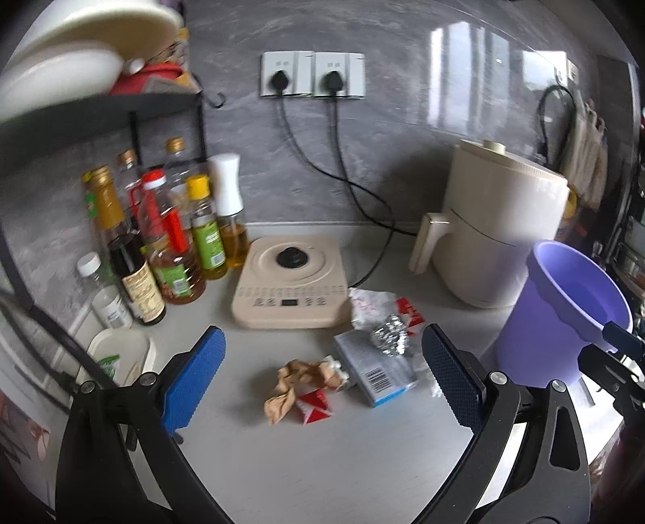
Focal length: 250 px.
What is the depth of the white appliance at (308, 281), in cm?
39.4
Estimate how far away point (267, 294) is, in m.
0.36
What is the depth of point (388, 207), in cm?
48.6
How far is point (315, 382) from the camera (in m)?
0.25
